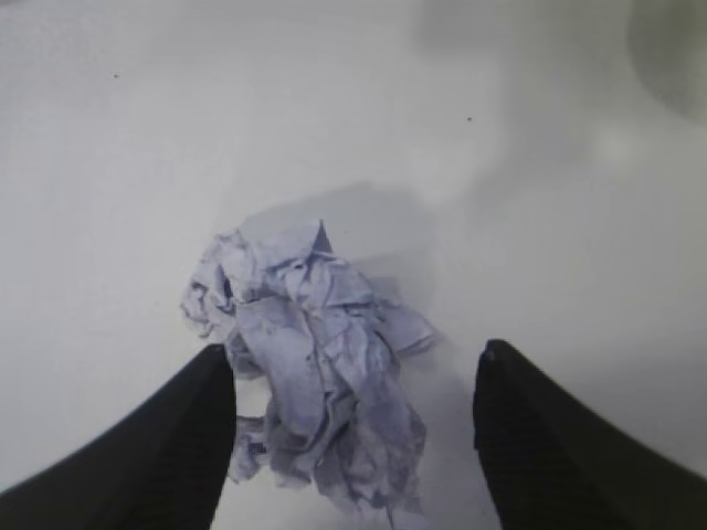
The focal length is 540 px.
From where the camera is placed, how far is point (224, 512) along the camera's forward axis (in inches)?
6.56

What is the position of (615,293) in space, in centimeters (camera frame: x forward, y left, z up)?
(17.0, -8.1, -1.5)

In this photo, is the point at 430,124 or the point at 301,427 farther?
the point at 430,124

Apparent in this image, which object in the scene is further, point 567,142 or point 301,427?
point 567,142

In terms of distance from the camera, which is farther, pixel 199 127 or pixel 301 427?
pixel 199 127

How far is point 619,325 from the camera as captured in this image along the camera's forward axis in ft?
0.56

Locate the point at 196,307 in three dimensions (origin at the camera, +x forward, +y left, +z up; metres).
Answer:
(0.150, 0.044, -0.018)

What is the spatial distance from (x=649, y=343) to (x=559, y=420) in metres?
0.10

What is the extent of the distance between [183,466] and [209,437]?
13mm

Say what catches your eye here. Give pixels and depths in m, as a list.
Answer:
- waste paper (312,370): 0.118 m

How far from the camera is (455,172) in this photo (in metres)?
0.17

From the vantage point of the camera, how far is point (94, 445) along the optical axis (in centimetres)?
7.8

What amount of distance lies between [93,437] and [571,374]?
149 millimetres

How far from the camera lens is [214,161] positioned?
0.17 meters

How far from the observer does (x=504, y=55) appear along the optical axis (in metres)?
0.17

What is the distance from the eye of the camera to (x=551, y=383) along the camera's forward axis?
9.7 cm

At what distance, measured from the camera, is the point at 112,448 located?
7.6 cm

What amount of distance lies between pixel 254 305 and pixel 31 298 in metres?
0.09
